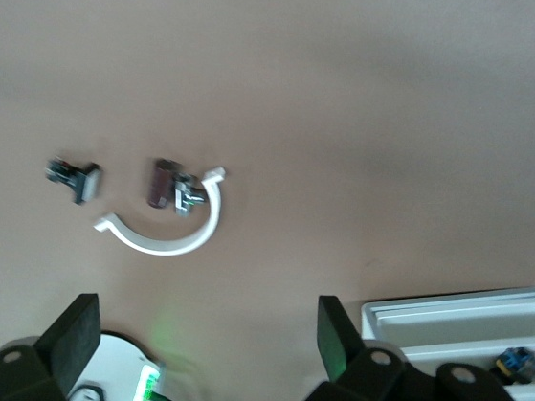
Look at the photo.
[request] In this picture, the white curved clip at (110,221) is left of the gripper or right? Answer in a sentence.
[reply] Measured against the claw, the white curved clip at (110,221) lies left.
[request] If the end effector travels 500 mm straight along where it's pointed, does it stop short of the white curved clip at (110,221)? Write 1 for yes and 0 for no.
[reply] 0
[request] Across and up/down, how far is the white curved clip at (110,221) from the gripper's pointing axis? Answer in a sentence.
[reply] The in-plane displacement from the gripper axis to the white curved clip at (110,221) amounts to 160 mm left and 33 mm down.
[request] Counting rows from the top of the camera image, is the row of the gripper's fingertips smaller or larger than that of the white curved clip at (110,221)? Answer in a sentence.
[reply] The row number is larger for the gripper's fingertips.
